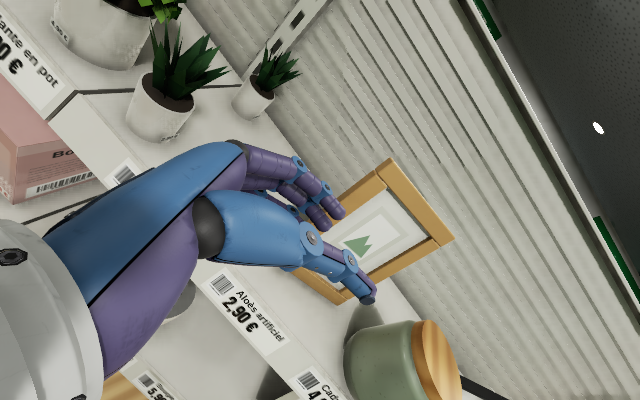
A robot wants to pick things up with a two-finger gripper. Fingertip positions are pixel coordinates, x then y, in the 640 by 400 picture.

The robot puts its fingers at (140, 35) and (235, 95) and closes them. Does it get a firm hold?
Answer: Yes

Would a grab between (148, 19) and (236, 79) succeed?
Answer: No

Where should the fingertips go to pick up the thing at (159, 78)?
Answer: [[143, 43], [225, 101]]

